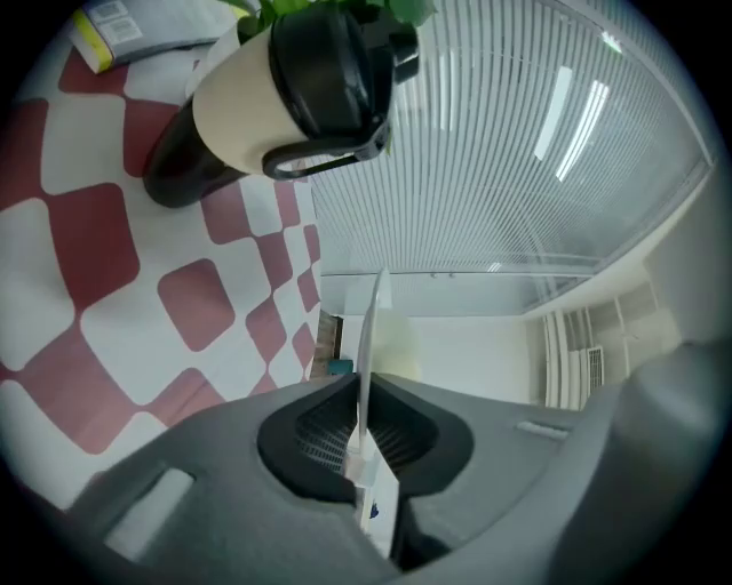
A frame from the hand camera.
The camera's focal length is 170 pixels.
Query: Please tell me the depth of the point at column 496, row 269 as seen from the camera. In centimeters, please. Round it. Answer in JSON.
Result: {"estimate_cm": 84}
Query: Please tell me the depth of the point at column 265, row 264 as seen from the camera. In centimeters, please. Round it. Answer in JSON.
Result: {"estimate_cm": 24}
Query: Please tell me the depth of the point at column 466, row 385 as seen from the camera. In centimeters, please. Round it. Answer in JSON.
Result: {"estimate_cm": 170}
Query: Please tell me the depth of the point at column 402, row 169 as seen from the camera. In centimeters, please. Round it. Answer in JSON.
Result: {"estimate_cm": 41}
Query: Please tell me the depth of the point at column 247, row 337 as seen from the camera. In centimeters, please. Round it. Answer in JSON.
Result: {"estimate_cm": 20}
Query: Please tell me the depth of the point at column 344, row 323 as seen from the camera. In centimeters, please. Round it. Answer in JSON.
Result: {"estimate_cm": 225}
